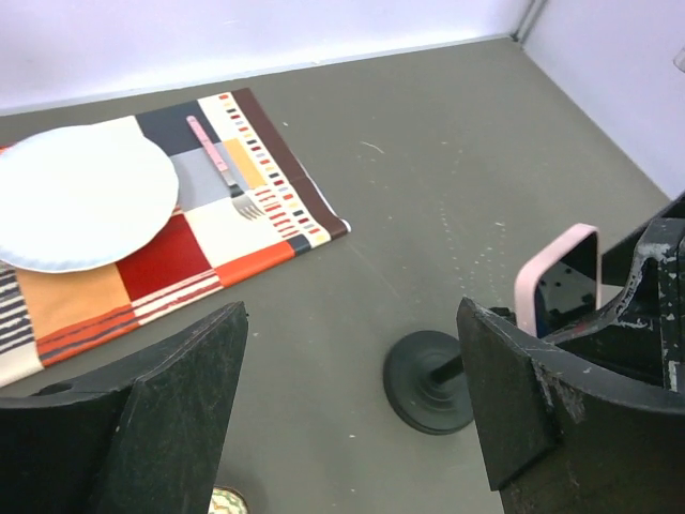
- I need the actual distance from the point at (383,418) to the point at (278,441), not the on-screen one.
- 4.3 inches.
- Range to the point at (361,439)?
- 16.5 inches.
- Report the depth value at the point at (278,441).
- 16.0 inches.
